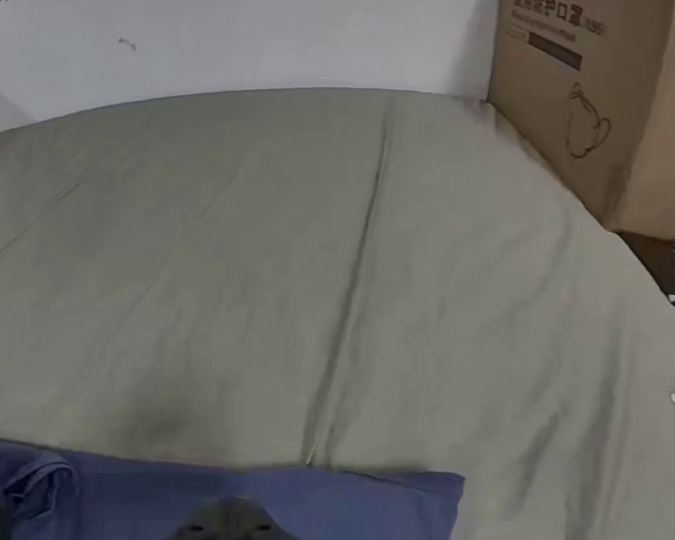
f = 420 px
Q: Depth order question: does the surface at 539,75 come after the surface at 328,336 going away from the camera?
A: Yes
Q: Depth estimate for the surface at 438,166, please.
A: 69.0 cm
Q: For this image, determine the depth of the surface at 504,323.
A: 42.3 cm
